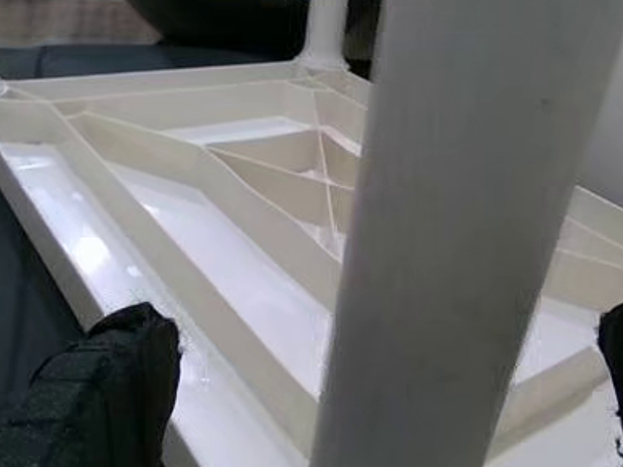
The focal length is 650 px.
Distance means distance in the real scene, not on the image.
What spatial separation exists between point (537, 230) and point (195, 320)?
190mm

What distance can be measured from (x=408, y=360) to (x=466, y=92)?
3.6 cm

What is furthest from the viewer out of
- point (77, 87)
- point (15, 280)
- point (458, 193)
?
point (77, 87)

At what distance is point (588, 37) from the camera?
2.74 inches

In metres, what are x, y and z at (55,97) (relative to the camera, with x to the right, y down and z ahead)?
(-0.155, -0.083, 0.404)

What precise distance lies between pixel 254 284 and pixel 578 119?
0.231 meters

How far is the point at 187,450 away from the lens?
0.635ft

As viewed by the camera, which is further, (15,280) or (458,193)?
(15,280)

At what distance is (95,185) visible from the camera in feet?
1.092

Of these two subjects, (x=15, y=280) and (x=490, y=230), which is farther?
(x=15, y=280)

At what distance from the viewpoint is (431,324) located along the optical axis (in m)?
0.084

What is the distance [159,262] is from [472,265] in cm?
21.6

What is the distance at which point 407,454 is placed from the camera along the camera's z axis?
92 millimetres

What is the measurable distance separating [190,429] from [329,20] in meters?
0.391

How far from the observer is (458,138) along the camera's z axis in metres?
0.074

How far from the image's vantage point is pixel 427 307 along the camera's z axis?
0.271ft

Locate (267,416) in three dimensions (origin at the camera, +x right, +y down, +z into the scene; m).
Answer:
(-0.014, 0.061, 0.215)

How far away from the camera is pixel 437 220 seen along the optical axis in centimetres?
7.8

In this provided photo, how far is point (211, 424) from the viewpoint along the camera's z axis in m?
0.208

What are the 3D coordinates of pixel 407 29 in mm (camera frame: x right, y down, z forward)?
(11, -23, 74)

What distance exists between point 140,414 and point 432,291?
0.042m

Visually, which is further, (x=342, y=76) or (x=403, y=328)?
(x=342, y=76)

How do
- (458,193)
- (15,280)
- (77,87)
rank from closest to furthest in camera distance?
(458,193), (15,280), (77,87)
